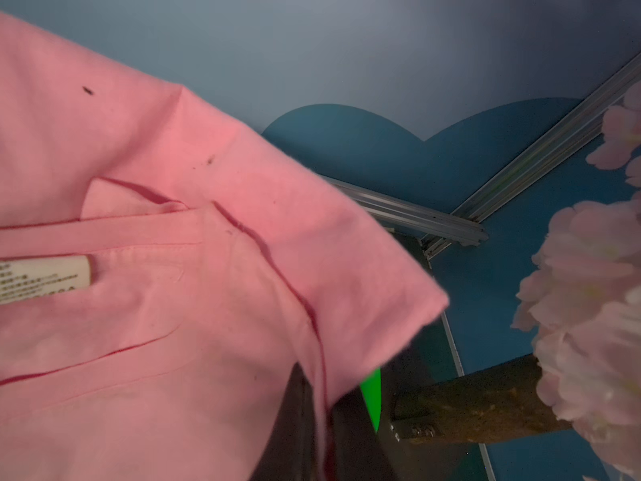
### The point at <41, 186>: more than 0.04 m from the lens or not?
yes

